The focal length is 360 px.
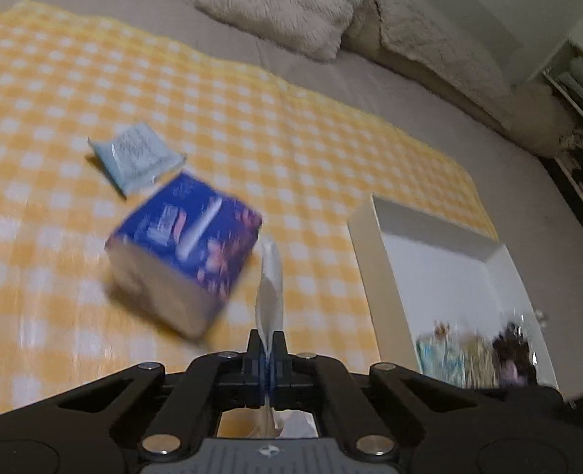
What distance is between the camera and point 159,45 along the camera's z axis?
476mm

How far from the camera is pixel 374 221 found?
393 millimetres

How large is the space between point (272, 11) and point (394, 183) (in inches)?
17.30

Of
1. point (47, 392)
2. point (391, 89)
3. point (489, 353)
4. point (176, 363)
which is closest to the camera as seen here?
point (47, 392)

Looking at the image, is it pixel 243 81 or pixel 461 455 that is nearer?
pixel 461 455

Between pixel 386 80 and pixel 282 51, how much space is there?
349mm

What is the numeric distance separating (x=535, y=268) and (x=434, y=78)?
0.661 m

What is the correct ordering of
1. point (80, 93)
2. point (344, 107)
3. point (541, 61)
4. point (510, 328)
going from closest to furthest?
point (80, 93) < point (510, 328) < point (344, 107) < point (541, 61)

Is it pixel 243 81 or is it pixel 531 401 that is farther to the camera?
pixel 243 81

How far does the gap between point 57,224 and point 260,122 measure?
1.048ft

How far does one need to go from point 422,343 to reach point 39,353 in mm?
329

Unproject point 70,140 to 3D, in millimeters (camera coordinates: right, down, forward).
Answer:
(-210, -95, 292)

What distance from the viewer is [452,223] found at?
48.6cm

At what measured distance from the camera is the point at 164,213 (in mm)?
232

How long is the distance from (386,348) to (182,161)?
0.283 metres

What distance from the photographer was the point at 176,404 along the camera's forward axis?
0.240 ft

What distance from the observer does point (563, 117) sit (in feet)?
4.372

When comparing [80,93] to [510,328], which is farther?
[510,328]

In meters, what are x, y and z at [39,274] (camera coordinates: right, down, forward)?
(-0.177, 0.025, 0.209)

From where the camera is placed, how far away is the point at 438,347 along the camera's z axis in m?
0.320

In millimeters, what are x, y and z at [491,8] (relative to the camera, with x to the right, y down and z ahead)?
(869, -981, 1139)

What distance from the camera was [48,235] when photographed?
0.752 feet

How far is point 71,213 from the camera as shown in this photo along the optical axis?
252 millimetres
